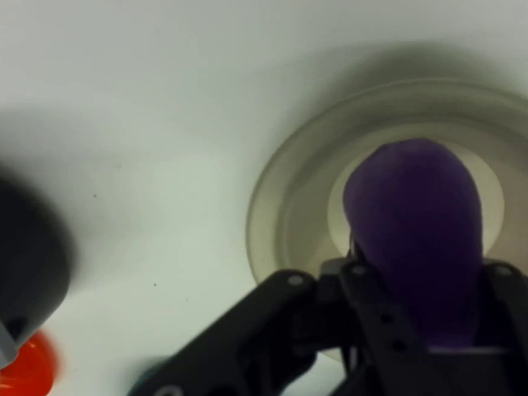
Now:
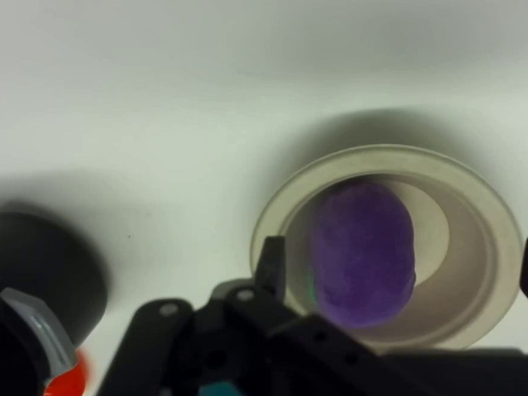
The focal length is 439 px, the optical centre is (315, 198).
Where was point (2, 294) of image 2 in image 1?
out of view
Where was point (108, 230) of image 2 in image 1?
[69, 187]
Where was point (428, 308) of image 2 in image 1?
hidden
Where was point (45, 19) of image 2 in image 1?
out of view
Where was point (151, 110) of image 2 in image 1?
[117, 23]
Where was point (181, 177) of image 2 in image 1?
[159, 119]
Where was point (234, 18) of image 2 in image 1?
out of view
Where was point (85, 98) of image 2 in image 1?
[29, 5]
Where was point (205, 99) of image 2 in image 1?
[188, 7]
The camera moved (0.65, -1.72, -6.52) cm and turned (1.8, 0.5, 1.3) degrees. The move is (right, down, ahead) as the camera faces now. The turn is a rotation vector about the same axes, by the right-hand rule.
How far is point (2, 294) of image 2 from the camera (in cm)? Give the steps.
Same point in image 1: out of view, so can't triangulate
Depth by eye: about 23.7 cm
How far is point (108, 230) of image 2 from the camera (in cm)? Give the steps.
Same point in image 1: (69, 187)
Lens distortion: small
Without the rotation = (69, 187) rotated by (-1.8, -0.5, -1.3) degrees = (64, 206)
Disparity in x = 64 - 108 = -44 px
Pixels from centre = 64 - 315 = -251 px
Depth = (focal length * move right - pixels from centre * move ahead) / disparity = (439 * 0.65 - (-251) * (-6.52)) / (-44) = (285.35 - 1636.52) / (-44) = -1351.17 / (-44) = 30.7 cm
